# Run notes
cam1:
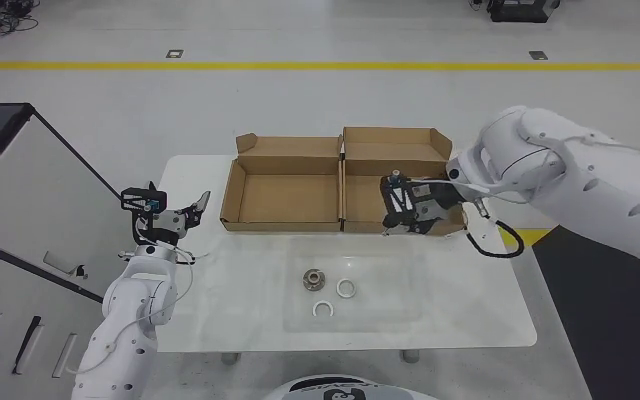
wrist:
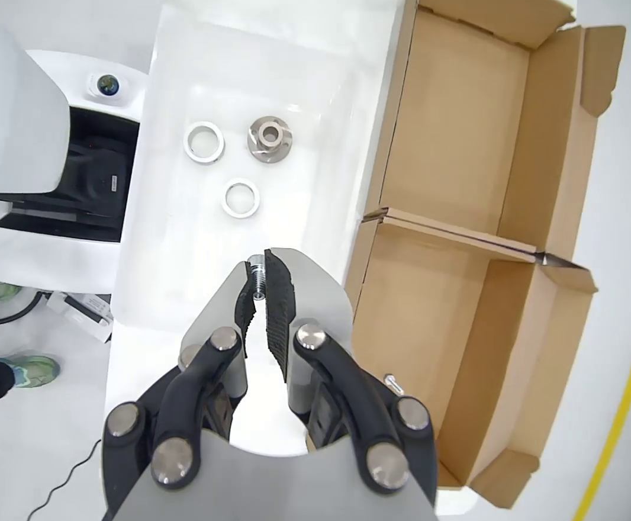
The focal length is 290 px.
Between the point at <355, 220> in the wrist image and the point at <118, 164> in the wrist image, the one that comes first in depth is the point at <355, 220> in the wrist image.
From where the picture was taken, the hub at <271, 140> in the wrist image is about 35.1 cm away.
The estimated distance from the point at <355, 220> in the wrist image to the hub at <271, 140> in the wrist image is 14.8 cm.
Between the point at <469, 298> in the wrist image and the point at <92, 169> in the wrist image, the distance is 86.7 cm.
